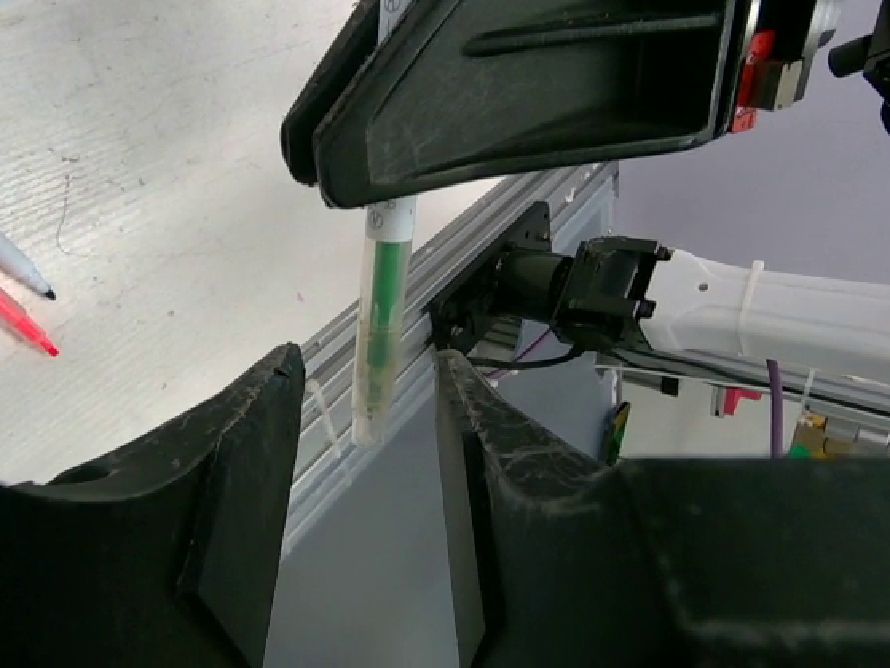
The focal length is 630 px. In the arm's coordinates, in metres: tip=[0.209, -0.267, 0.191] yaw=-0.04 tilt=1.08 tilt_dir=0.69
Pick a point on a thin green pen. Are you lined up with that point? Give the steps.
Thin green pen: at (367, 408)
Where the gripper would land if lowered straight down: (30, 268)
Gap right in the image ≈ -0.007 m (measured in the arm's xy plane; from this camera angle, the point appears right of the landing spot)
Gap up in the image ≈ -0.008 m
Image right, in the arm's axes = (cos(yaw), sin(yaw)) = (cos(-0.04), sin(-0.04)) = (0.999, -0.040)
Image up, in the arm's axes = (-sin(yaw), cos(yaw)) = (0.040, 0.999)
Move = gap right · image right + gap up · image up = -0.007 · (0.999, -0.040) + (-0.008) · (0.040, 0.999) = (-0.007, -0.008) m
New position = tip + move = (0.209, -0.267) + (-0.007, -0.008) = (0.202, -0.275) m
Distance to move = √((-0.007)² + (-0.008)²) = 0.011 m
Lined up (within 0.02 m)? 0.011 < 0.02, so yes
